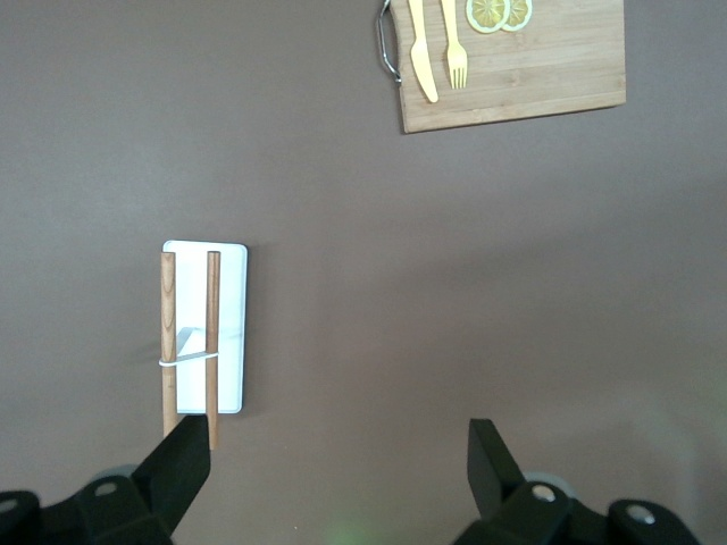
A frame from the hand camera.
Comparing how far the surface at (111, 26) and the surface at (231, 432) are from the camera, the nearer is the surface at (111, 26).
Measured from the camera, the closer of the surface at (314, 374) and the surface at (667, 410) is the surface at (314, 374).
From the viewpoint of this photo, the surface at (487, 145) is 62.1 cm away.
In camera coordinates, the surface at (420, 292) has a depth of 64.2 cm.
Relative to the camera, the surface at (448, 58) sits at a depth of 57.4 cm.
